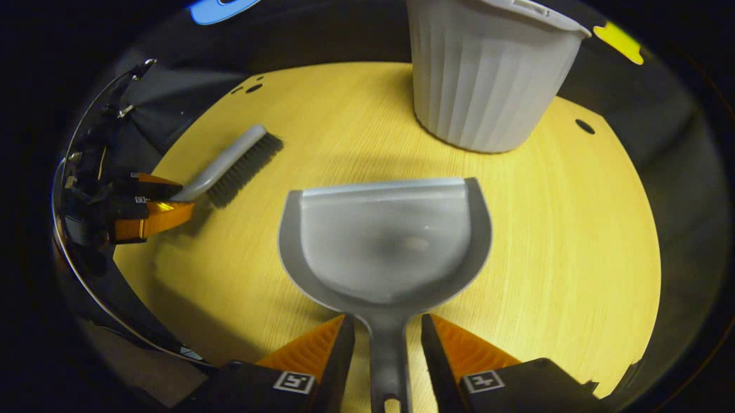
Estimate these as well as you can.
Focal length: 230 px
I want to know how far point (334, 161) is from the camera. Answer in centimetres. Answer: 27.9 cm or so.
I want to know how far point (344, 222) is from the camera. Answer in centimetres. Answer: 20.9 cm or so.
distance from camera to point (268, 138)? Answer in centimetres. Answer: Maybe 29.6 cm.
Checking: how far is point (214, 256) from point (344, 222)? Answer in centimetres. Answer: I'd say 18.4 cm.
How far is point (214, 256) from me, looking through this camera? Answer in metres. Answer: Roughly 0.235 m.
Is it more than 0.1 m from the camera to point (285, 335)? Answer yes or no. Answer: yes
